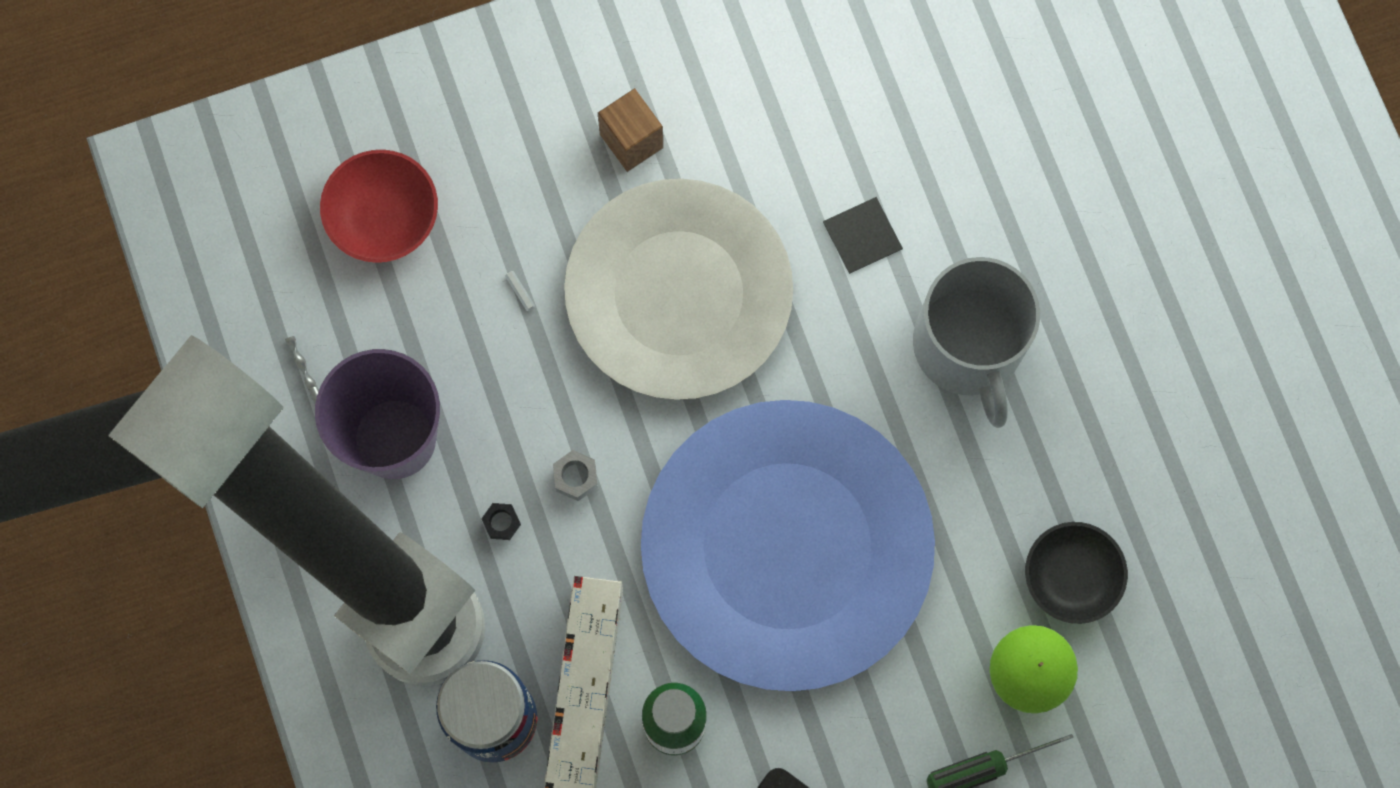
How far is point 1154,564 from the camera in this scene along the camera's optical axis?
5.797 feet

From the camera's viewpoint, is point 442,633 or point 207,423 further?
point 442,633

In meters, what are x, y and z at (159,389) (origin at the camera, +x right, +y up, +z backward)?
(-0.303, 0.003, -1.300)

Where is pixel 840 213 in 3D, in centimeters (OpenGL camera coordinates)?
(11.1, 14.2, -182.4)

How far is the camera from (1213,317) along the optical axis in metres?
1.81

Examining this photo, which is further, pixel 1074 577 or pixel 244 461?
pixel 1074 577

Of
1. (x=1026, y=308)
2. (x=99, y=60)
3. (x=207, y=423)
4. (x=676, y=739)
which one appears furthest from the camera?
(x=99, y=60)

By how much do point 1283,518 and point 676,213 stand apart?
0.52 m

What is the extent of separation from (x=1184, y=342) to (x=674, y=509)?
41.9 cm

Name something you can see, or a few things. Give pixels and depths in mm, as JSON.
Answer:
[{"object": "nut", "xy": [570, 461], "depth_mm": 1765}, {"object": "block", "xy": [630, 129], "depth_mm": 1784}]

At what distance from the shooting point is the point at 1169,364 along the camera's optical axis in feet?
5.91

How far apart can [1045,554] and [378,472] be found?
1.661 ft

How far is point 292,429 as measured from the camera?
70.28 inches

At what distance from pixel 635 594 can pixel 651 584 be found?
0.02 meters

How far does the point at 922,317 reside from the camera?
5.679 feet

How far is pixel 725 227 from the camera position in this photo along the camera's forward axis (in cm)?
181.3

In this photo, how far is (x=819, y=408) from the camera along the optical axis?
1.78 m

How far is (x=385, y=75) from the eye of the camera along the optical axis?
184.9 centimetres
